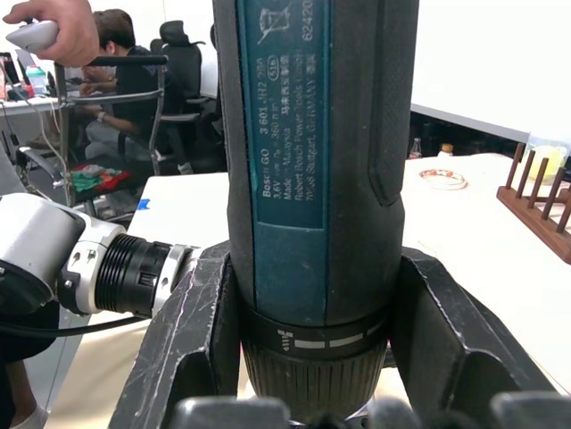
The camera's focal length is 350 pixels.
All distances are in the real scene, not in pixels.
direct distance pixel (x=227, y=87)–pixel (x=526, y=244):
52.1 cm
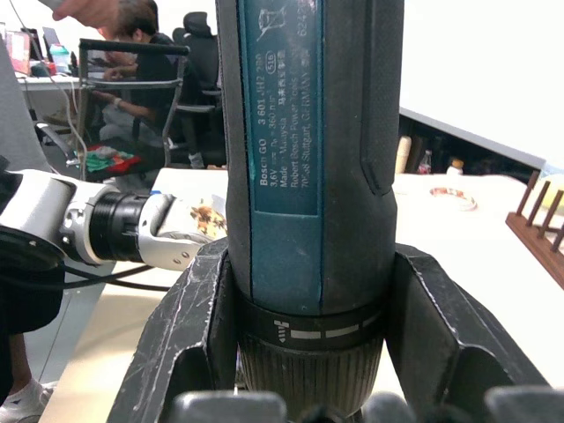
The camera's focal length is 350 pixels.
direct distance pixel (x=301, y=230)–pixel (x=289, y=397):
4.2 cm
